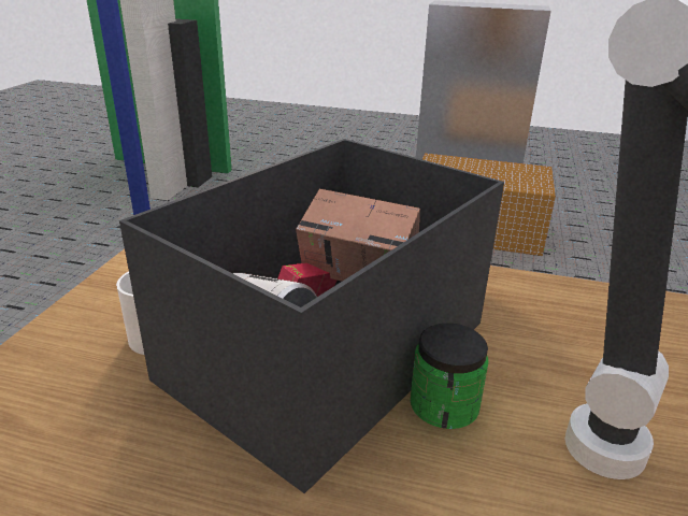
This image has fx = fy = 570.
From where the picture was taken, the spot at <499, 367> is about 29.5 inches away.
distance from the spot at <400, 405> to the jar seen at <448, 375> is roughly 3.9 inches
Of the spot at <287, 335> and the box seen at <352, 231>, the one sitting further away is the box seen at <352, 231>.
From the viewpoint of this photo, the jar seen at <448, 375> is 24.2 inches away.
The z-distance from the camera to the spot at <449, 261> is 26.5 inches.
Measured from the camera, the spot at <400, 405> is 27.0 inches away.
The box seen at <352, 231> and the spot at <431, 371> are 6.9 inches apart.
